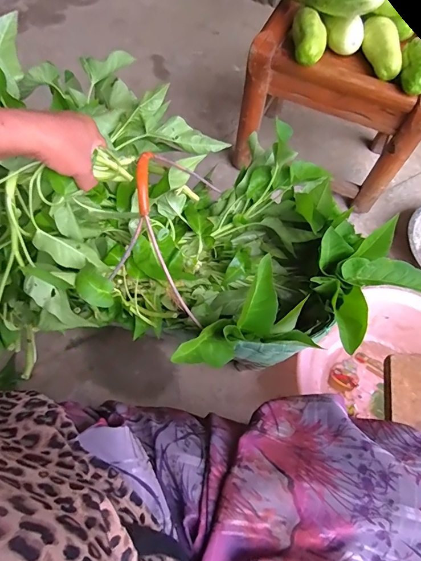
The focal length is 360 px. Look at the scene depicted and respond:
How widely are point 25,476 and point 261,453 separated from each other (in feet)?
0.710

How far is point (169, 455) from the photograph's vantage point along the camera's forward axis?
1.154 ft

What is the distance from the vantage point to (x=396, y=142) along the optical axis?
0.740 m

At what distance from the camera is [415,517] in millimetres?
302

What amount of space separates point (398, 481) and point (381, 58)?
71.3 cm

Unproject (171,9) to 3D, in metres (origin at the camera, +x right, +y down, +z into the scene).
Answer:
(-0.147, -1.030, 1.369)

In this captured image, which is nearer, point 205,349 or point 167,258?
point 205,349

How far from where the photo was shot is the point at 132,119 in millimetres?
642

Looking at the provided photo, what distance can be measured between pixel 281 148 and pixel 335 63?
0.296m

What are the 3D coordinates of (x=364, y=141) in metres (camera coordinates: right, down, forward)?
(0.462, -0.416, 1.081)

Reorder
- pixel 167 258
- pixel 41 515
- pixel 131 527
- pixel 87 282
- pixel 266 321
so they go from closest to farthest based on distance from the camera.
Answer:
1. pixel 41 515
2. pixel 131 527
3. pixel 87 282
4. pixel 266 321
5. pixel 167 258

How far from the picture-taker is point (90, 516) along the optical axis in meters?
0.205

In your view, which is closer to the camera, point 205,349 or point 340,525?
point 340,525

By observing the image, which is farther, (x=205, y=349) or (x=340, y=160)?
(x=340, y=160)

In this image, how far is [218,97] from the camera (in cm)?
113.0

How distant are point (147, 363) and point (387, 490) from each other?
51.5cm

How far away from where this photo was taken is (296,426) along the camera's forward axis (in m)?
0.385

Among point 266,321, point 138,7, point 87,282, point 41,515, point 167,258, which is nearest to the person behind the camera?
point 41,515

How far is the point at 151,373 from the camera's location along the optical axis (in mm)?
741

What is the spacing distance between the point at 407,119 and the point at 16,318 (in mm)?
775

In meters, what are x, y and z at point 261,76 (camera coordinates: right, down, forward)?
(0.105, -0.420, 0.741)

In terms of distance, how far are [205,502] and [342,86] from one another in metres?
0.739

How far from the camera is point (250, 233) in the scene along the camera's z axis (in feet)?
2.208
